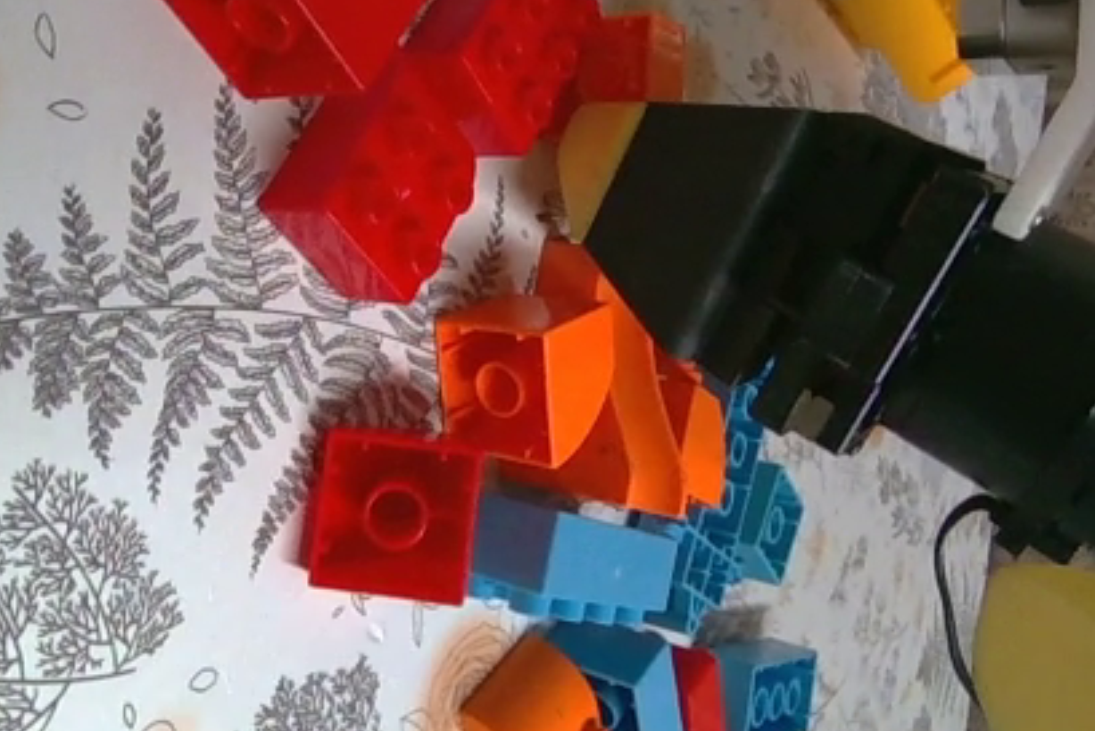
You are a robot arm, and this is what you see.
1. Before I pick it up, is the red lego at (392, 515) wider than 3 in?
Nope.
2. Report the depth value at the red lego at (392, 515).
8.4 in.
